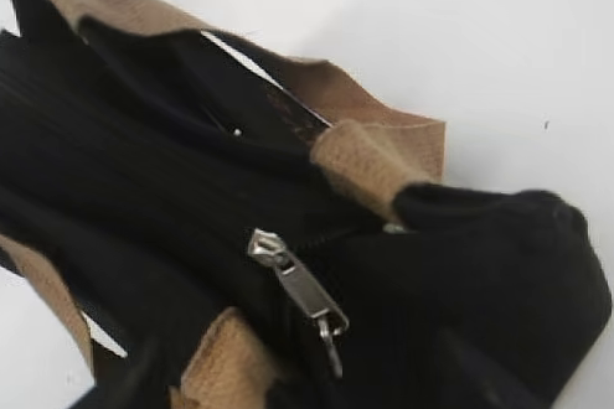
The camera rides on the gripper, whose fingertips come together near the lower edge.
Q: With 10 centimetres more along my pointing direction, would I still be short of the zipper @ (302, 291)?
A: No.
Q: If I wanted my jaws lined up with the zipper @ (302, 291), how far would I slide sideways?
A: 0.2 centimetres to the right.
